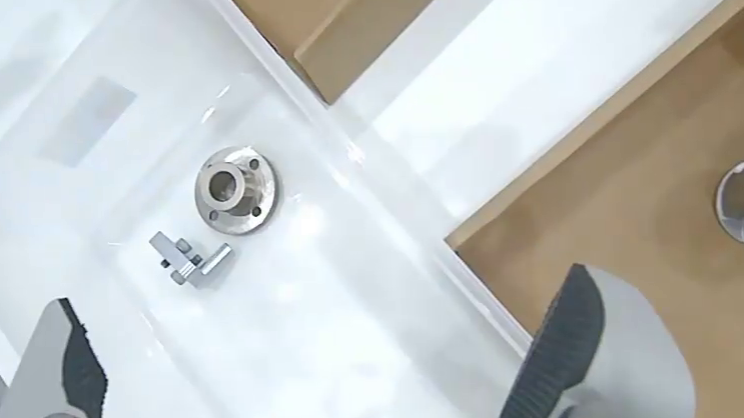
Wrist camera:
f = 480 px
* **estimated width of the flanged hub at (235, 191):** 0.056 m
